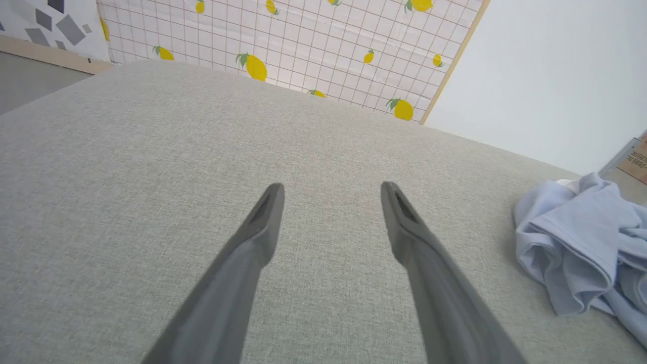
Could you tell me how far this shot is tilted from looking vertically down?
47°.
